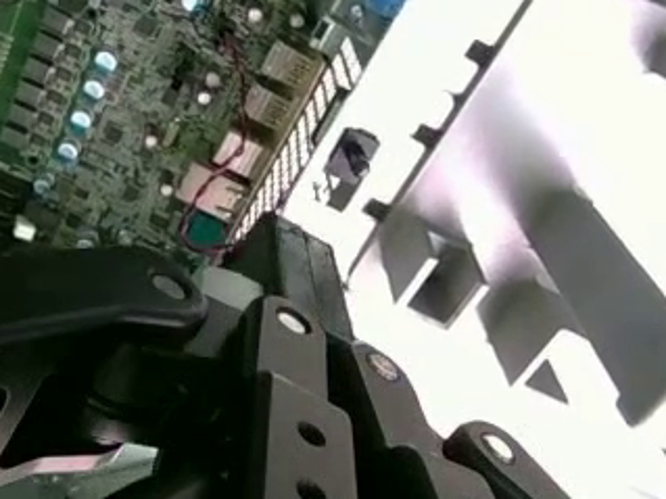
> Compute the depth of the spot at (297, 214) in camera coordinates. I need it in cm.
19.7 centimetres
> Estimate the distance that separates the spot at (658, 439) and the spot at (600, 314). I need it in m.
0.064 metres
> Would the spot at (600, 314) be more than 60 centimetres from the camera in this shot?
no
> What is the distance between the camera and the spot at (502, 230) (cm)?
39.0 centimetres
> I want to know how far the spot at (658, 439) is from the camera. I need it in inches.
10.6 inches
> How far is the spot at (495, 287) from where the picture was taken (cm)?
40.4 centimetres
